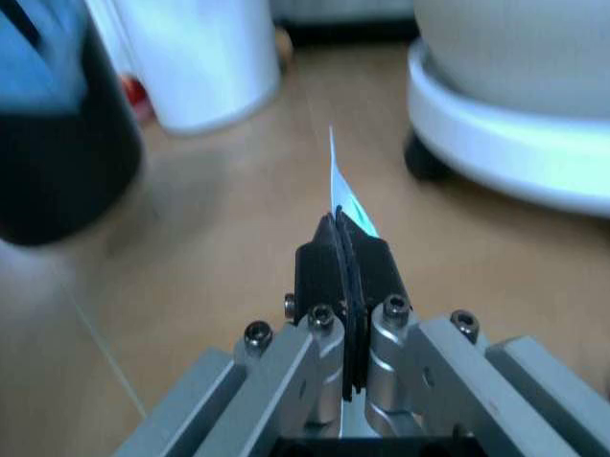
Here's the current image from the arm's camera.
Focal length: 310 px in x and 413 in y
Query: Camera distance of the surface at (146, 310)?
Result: 38.4 cm.
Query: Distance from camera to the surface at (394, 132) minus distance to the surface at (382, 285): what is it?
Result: 43.2 cm.
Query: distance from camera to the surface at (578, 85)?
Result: 25.3 cm.
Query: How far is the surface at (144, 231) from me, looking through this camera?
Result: 50.4 cm.
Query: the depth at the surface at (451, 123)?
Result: 33.2 cm.
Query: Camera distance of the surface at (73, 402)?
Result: 31.9 cm.
